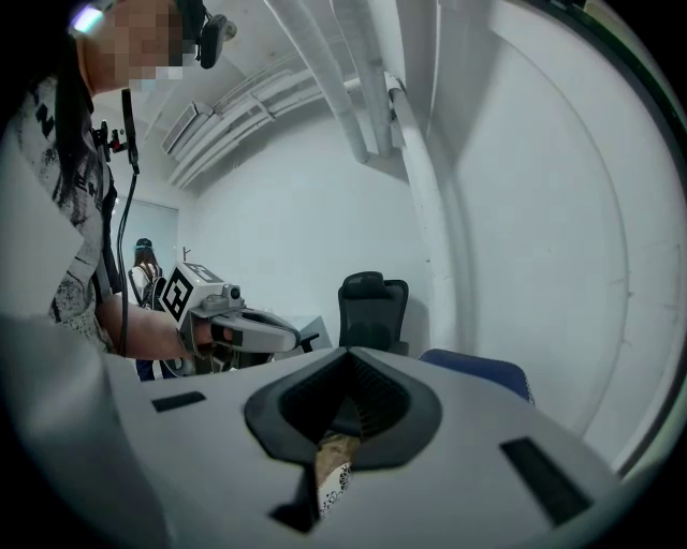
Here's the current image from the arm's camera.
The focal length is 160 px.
What depth does the camera see the surface at (271,345) at? In millimetres, please. No need to be exact.
Roughly 175 millimetres
Determine whether the surface at (231,300) or the surface at (316,206) is closer to the camera.
The surface at (231,300)
From the camera, how far is the surface at (403,277)? In millimetres, please. No need to be exact.
Roughly 1143 millimetres
Range to the surface at (244,173)? In millimetres, please. No need to be exact.
Roughly 1679 millimetres
Which is the closer of the two, the surface at (350,199) or the surface at (381,309)?
The surface at (381,309)
